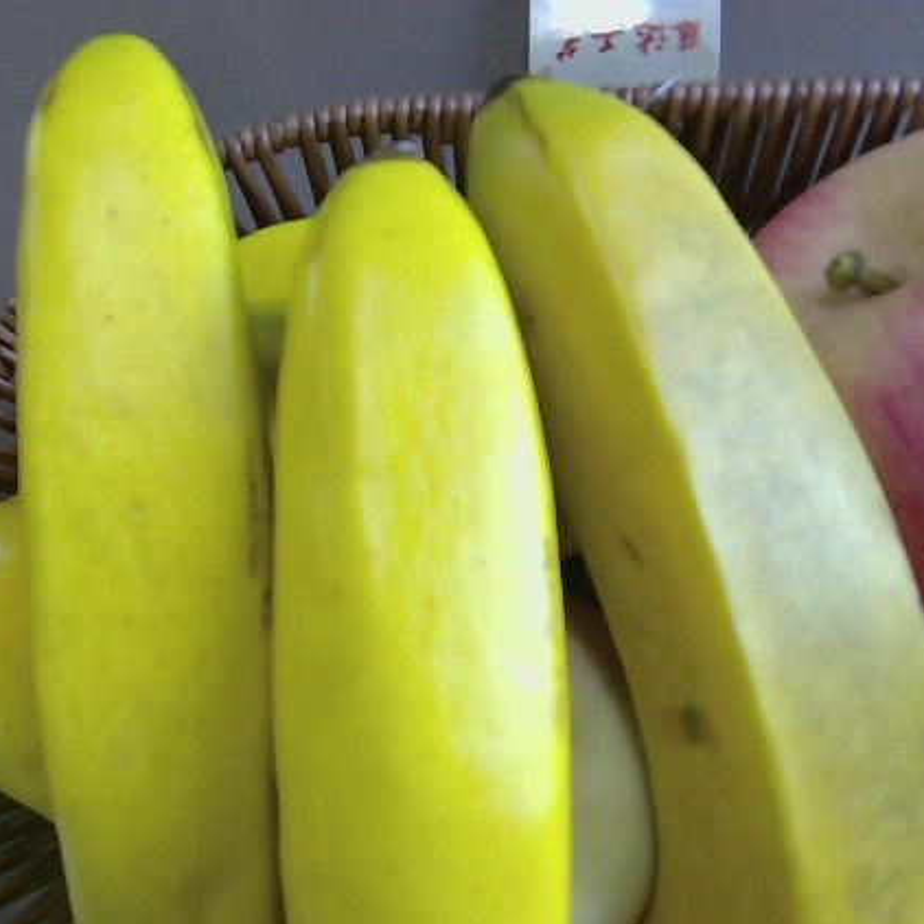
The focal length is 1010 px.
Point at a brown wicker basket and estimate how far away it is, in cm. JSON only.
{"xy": [763, 136], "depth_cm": 19.7}
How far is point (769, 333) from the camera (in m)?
0.148
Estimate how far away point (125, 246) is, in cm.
15.2
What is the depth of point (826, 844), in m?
0.140
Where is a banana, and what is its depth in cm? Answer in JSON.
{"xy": [412, 684], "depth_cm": 12.8}
